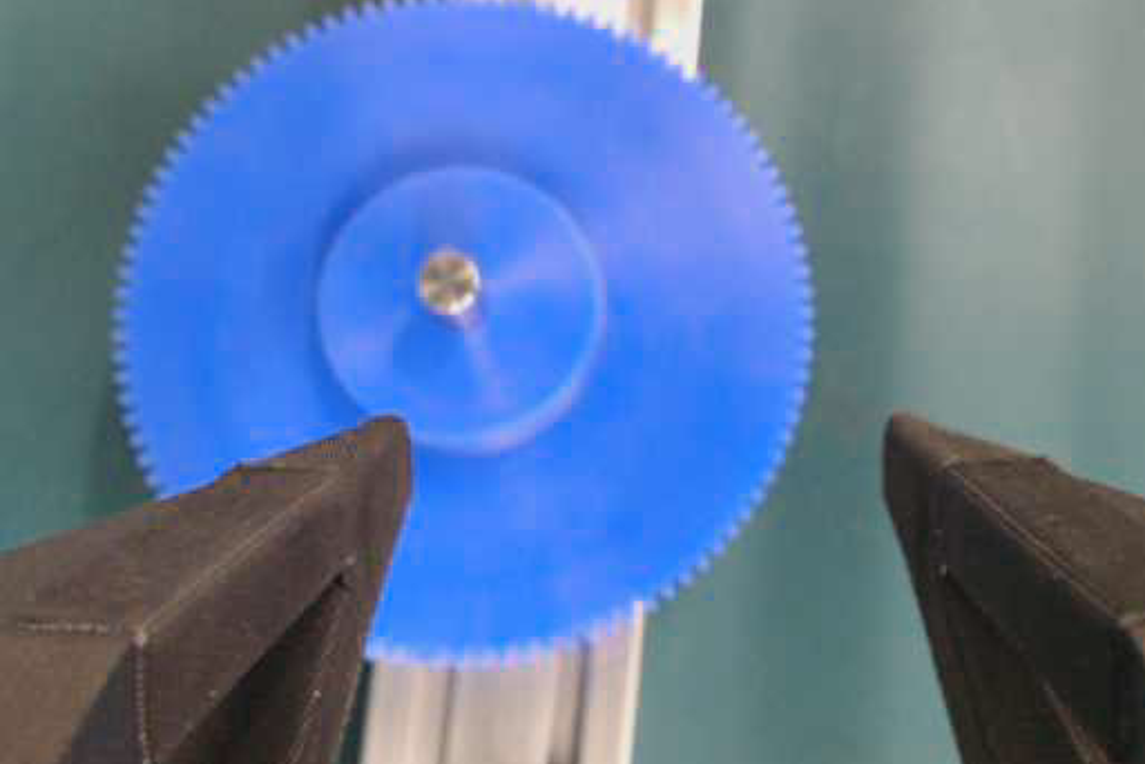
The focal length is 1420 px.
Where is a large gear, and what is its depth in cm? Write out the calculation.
Location: (463, 217)
Edges: (200, 116), (744, 518)
Apparent size = √((744 - 200)² + (518 - 116)²) = 676 px
True size ≈ 15.0 cm
Depth = focal length × true size / apparent size = 1420 × 15.0 / 676 = 31.5 cm
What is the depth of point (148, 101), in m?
0.365
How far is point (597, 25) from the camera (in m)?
0.323
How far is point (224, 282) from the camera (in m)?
0.306
